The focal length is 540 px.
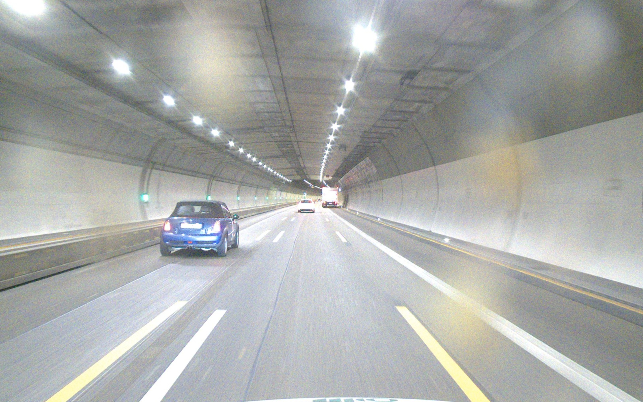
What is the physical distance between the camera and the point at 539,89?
12866mm

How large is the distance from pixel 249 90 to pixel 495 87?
351 inches

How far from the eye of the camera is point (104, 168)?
25.3 meters

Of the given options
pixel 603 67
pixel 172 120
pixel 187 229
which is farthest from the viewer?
pixel 172 120

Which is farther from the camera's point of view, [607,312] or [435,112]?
[435,112]

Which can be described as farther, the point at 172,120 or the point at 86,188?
the point at 172,120

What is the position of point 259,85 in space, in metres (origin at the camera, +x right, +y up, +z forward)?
(-2.37, 3.75, 18.98)

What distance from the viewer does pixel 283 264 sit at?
41.1 feet

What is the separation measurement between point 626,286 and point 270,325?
20.5 feet

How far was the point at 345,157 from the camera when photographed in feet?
165

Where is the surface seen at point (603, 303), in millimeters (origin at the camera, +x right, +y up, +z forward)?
(4187, -1523, 8173)

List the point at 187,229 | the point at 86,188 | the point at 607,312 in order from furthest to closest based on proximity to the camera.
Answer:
the point at 86,188
the point at 187,229
the point at 607,312

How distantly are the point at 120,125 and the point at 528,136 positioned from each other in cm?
1803

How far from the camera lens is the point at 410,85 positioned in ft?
58.2

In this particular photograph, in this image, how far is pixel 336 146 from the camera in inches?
1578

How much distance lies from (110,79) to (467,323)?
14.0 metres

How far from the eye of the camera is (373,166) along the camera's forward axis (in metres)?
46.2

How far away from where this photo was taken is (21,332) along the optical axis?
6.08 meters

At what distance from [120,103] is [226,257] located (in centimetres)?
894

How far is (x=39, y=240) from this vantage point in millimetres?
17525

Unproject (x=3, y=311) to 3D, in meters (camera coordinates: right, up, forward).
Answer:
(-4.33, -1.46, 7.25)

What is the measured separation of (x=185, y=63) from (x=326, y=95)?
20.9 feet

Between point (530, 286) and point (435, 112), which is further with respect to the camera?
point (435, 112)
